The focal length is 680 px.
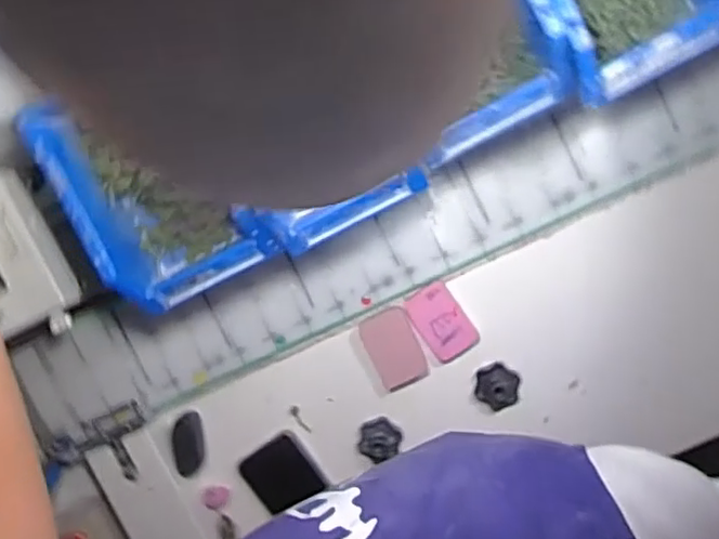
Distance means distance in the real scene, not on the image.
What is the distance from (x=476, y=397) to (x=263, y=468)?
22.9 cm

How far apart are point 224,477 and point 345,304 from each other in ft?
0.73

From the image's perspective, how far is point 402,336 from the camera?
0.66m

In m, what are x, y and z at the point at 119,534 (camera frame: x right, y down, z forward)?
(-0.246, 0.271, 0.694)

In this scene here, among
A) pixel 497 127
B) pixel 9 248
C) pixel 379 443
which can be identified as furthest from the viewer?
pixel 379 443

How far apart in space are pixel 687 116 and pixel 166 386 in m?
0.56

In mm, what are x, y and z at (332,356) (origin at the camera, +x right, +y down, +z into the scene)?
(-27, 88, 682)

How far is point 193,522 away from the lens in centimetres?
69.1

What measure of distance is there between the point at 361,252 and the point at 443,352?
0.411 ft

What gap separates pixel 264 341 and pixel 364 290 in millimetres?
112

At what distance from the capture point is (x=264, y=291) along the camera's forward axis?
675 mm

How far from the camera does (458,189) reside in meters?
0.64

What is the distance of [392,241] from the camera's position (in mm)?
655

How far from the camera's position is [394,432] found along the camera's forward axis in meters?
0.68

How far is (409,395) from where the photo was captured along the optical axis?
0.68m

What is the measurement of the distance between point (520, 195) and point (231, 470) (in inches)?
15.83

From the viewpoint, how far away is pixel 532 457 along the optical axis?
35.0 centimetres

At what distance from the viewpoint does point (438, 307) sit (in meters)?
0.65

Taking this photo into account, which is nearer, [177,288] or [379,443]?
[177,288]

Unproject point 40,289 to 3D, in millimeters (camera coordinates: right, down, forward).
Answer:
(-280, 18, 596)

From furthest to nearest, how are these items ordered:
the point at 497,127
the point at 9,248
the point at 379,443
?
the point at 379,443 → the point at 9,248 → the point at 497,127

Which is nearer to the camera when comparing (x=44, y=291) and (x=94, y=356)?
(x=44, y=291)
